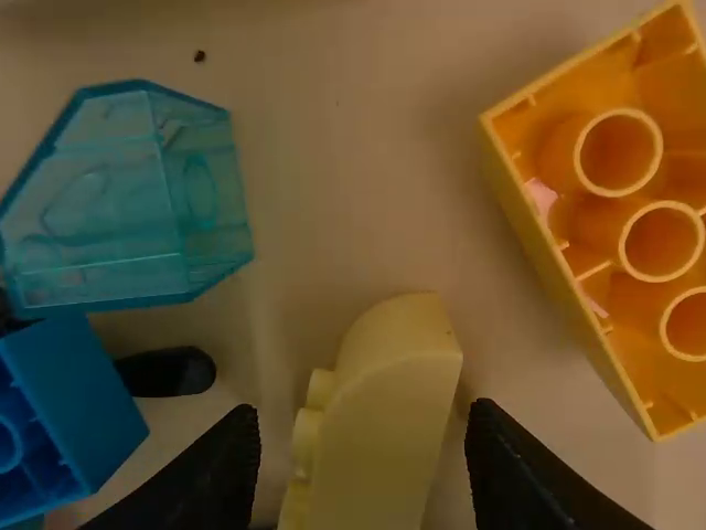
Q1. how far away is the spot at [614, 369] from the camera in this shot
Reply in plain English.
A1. From where the picture was taken, the spot at [614, 369] is about 8 cm away.

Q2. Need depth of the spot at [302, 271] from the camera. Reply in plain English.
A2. Looking through the camera, the spot at [302, 271] is about 10 cm away.

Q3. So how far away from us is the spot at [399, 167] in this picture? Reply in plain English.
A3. The camera is separated from the spot at [399, 167] by 9 cm.

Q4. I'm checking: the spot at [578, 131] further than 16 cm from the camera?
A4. no

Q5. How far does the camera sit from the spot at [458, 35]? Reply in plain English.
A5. The range from the camera to the spot at [458, 35] is 8 cm.

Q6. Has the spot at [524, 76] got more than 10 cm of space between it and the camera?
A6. no

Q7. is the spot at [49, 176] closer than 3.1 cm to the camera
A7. no

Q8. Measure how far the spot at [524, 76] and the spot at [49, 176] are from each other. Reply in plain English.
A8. The spot at [524, 76] and the spot at [49, 176] sit about 9 cm from each other.

